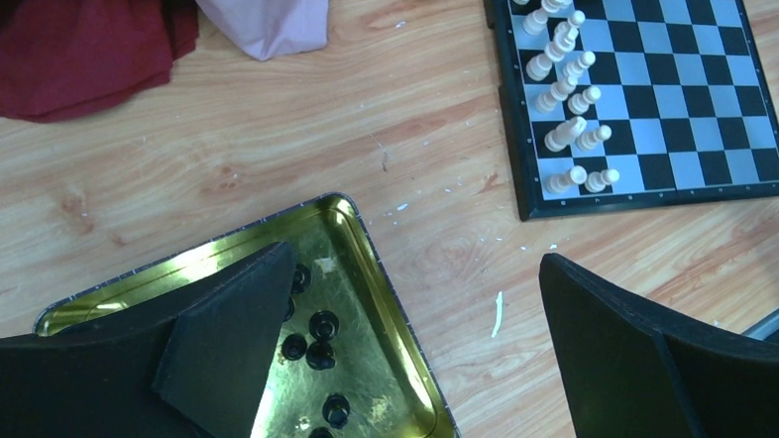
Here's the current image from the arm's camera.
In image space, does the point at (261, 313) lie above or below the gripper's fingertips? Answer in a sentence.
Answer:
In the picture, the point at (261, 313) is below the gripper's fingertips.
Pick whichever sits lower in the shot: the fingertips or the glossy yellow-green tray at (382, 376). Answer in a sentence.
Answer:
In the shot, the glossy yellow-green tray at (382, 376) appears lower than the fingertips.
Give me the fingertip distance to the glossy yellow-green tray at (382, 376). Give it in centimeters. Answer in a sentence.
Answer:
The gap from the gripper tips to the glossy yellow-green tray at (382, 376) is around 16.8 cm.
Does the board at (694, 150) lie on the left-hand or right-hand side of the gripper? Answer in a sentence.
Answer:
Relative to the end effector, the board at (694, 150) falls on the right.
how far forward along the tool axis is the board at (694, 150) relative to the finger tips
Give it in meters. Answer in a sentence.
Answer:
The along-axis distance from the fingertips to the board at (694, 150) works out to 0.200 m.
